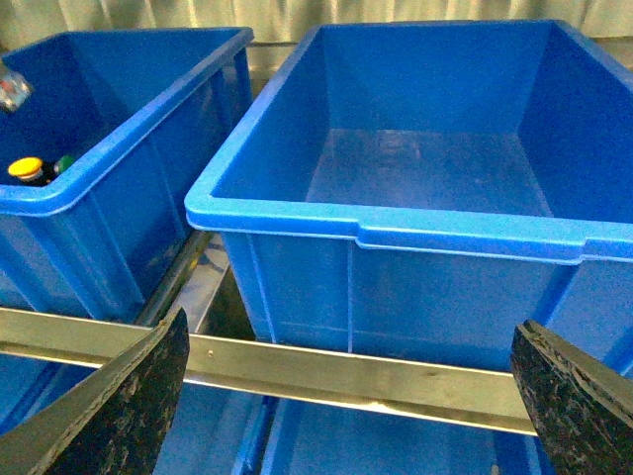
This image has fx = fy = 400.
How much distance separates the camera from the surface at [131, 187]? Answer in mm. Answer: Roughly 356 millimeters from the viewpoint.
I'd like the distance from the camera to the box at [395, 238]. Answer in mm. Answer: Close to 221 millimeters.
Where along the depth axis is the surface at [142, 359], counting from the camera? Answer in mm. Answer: The surface at [142, 359] sits about 79 millimeters away.
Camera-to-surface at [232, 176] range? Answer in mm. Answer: 301 millimeters from the camera.
